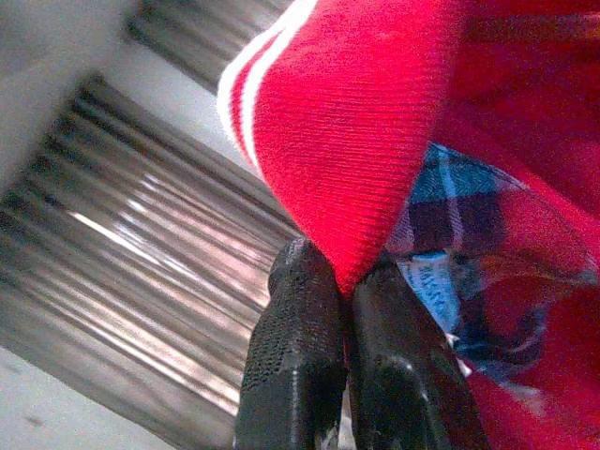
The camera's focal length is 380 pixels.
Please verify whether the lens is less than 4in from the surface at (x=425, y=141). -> Yes.
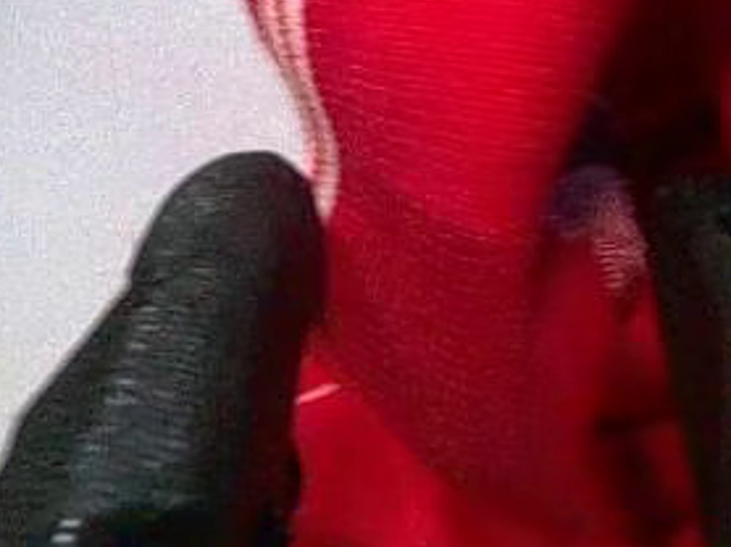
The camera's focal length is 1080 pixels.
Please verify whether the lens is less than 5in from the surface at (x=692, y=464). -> Yes.
